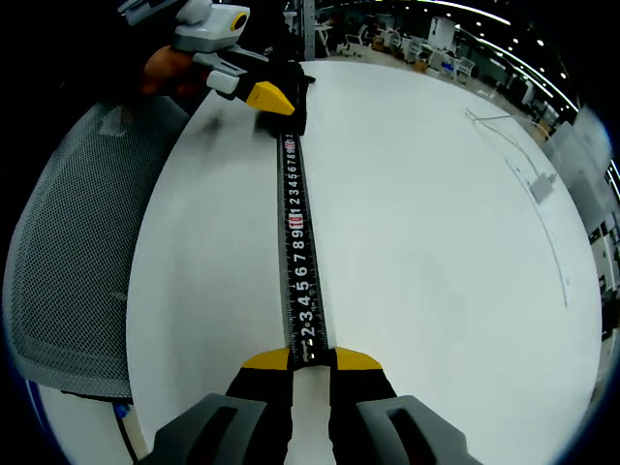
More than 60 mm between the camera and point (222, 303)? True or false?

True.

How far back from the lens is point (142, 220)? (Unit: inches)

6.5

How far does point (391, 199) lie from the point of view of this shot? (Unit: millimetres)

172

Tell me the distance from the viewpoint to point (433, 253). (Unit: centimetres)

15.1

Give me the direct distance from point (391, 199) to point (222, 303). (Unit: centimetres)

16.4

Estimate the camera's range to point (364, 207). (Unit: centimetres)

16.7

